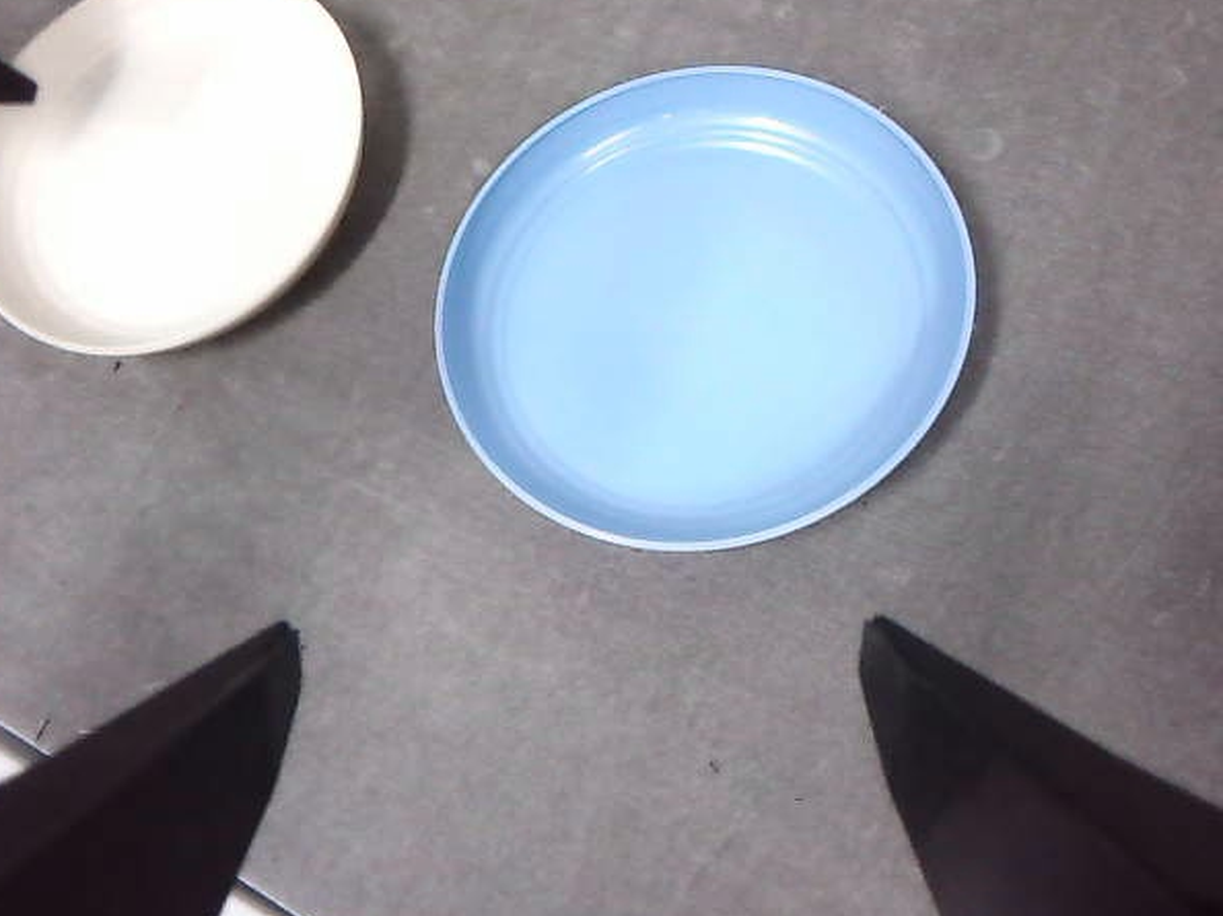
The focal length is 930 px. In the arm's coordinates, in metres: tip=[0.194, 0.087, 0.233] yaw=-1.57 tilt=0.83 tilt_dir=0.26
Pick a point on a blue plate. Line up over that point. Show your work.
Blue plate: pixel (707, 307)
Where the gripper would land: (751, 769)
Offset right in the image ≈ -0.005 m
Offset up in the image ≈ 0.172 m
Image right, in the arm's axes = (cos(yaw), sin(yaw)) = (cos(-1.57), sin(-1.57)) = (0.001, -1.000)
Image up, in the arm's axes = (-sin(yaw), cos(yaw)) = (1.000, 0.001)
Move = offset right * image right + offset up * image up = -0.005 * (0.001, -1.000) + 0.172 * (1.000, 0.001) = (0.172, 0.005) m
New position = tip + move = (0.194, 0.087) + (0.172, 0.005) = (0.366, 0.092) m
Length of the move = sqrt(0.172^2 + 0.005^2) = 0.172 m
Lined up already (within 0.02 m)? 0.172 >= 0.02, so no
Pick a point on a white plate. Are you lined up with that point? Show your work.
White plate: pixel (163, 153)
Where the gripper would land: (751, 769)
Offset right in the image ≈ -0.258 m
Offset up in the image ≈ 0.279 m
Image right, in the arm's axes = (cos(yaw), sin(yaw)) = (cos(-1.57), sin(-1.57)) = (0.001, -1.000)
Image up, in the arm's axes = (-sin(yaw), cos(yaw)) = (1.000, 0.001)
Move = offset right * image right + offset up * image up = -0.258 * (0.001, -1.000) + 0.279 * (1.000, 0.001) = (0.279, 0.258) m
New position = tip + move = (0.194, 0.087) + (0.279, 0.258) = (0.473, 0.345) m
Length of the move = sqrt(0.279^2 + 0.258^2) = 0.380 m
Lined up (within 0.02 m)? 0.380 >= 0.02, so no
